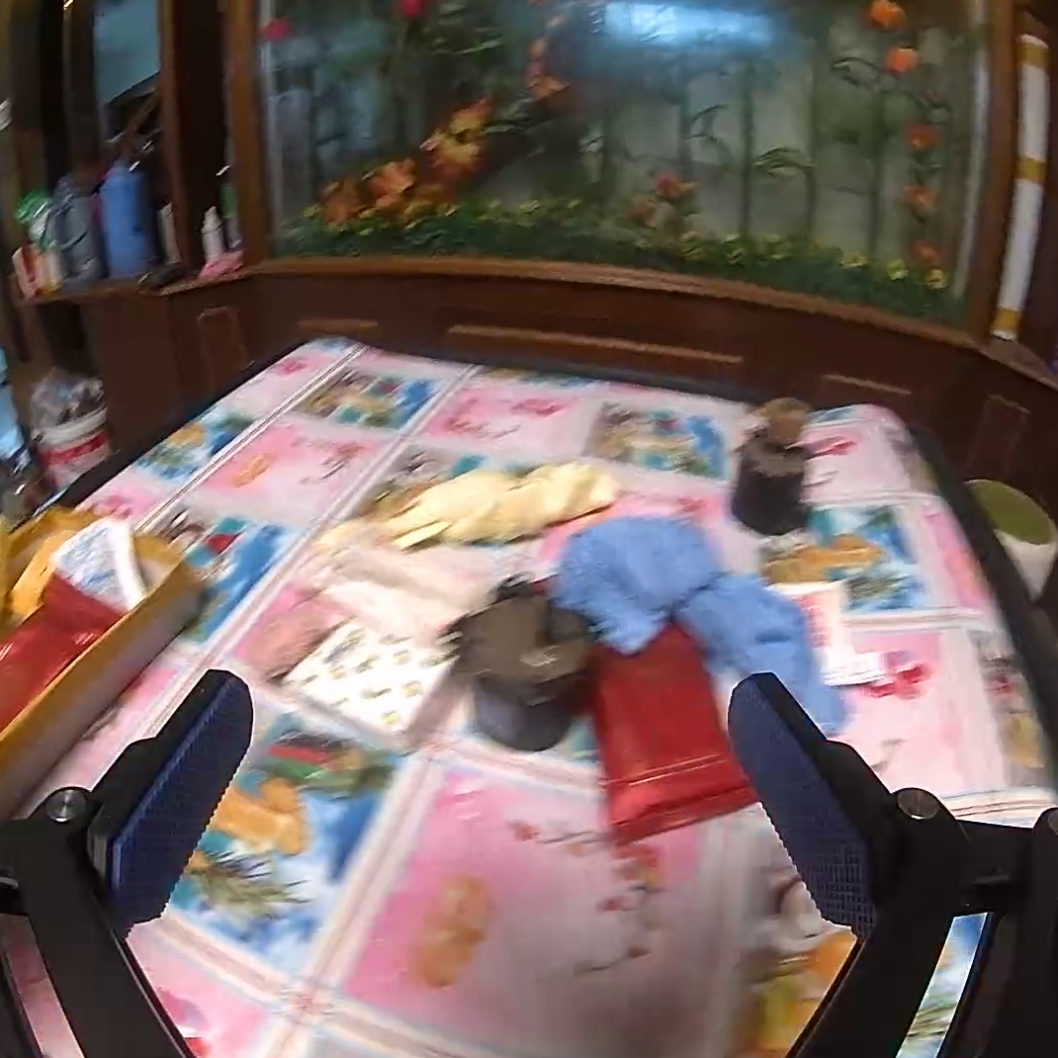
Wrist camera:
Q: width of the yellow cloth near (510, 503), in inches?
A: 1.9
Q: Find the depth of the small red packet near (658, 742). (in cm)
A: 25.3
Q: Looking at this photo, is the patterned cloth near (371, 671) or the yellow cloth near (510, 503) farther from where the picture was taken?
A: yellow cloth
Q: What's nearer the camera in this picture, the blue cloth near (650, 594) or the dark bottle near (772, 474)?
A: blue cloth
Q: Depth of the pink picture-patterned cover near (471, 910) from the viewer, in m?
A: 0.206
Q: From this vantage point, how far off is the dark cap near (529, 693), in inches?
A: 9.7
